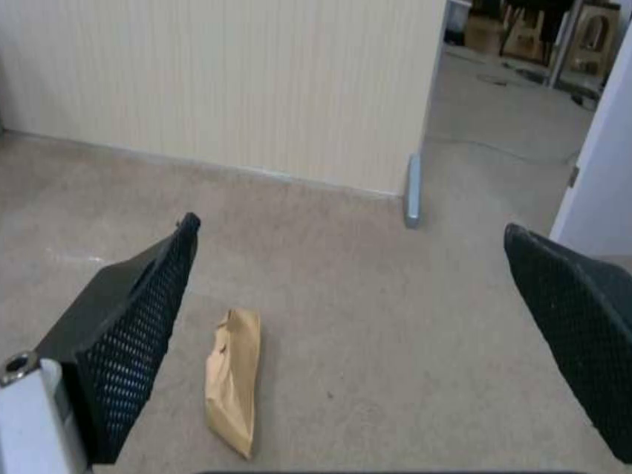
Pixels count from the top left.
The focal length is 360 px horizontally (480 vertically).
[request] What's the distance from my viewpoint to the bag at 233,379?
[reply] 535mm
[request] Please tell me the depth of the point at 545,88 as seen from the camera.
[reply] 2707mm
[request] Which object lies further away from the lens, the point at 305,359 or the point at 111,395?
[reply] the point at 305,359
[request] the point at 471,365 or the point at 328,180 nearer to camera
[reply] the point at 471,365
[request] camera to the point at 367,359 longer than camera to the point at 172,408?
[reply] yep
